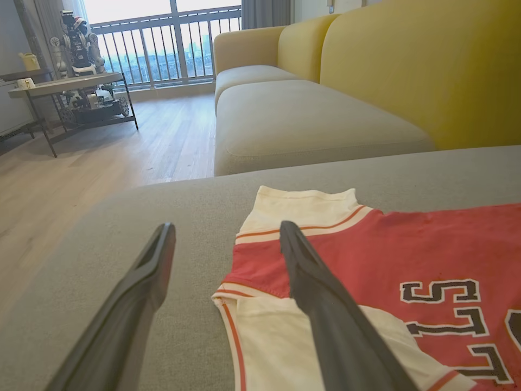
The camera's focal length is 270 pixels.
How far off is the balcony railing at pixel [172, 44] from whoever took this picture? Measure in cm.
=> Approx. 355.8 cm.
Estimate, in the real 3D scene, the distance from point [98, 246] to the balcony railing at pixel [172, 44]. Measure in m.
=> Approx. 4.009 m.
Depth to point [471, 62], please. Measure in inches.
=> Approx. 26.0 in.
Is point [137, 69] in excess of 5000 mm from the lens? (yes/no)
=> No.
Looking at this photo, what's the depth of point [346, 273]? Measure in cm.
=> Approx. 25.3 cm.
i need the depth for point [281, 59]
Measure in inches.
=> Approx. 99.9 in.
